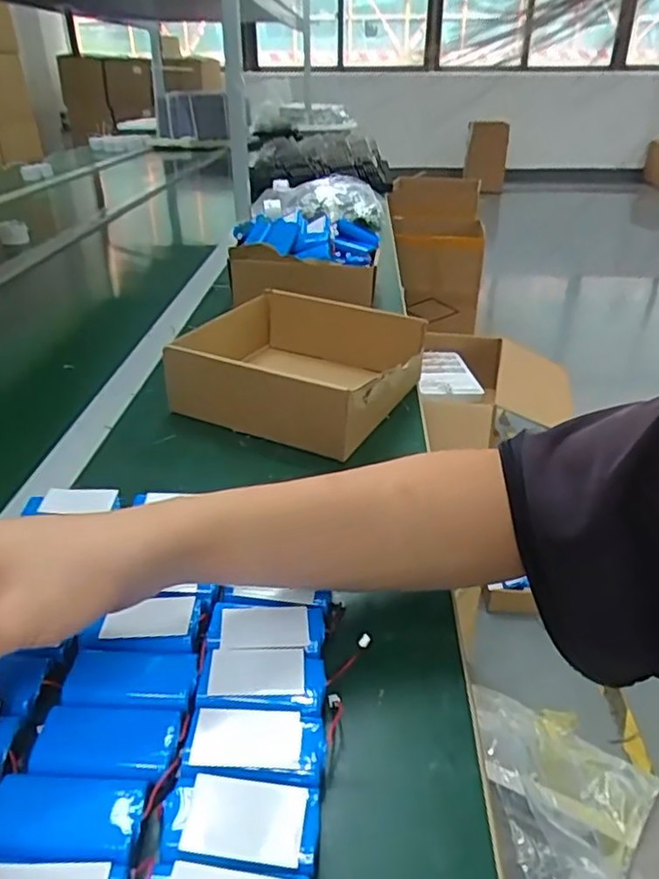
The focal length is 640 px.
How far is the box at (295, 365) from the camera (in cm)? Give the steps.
Endpoints: (166, 347), (406, 395)
Actual size ~ 25.6 cm
Size in the image = sqrt((406 - 166)**2 + (395 - 347)**2) = 245 px
Distance from the camera = focal length * actual size / size in the image = 640 * 25.6 / 245 = 66.9 cm
